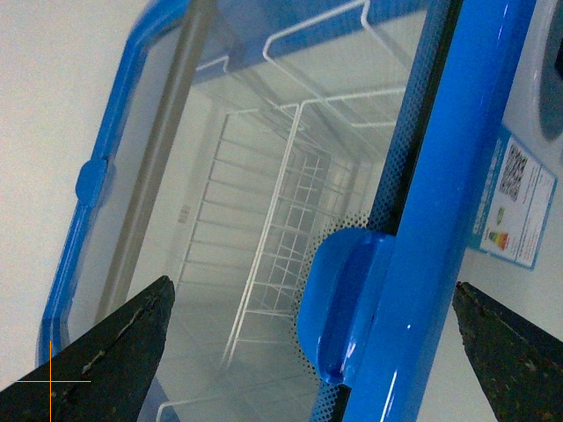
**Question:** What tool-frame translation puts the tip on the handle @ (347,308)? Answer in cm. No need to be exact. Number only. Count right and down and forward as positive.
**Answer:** (+2, +6, +5)

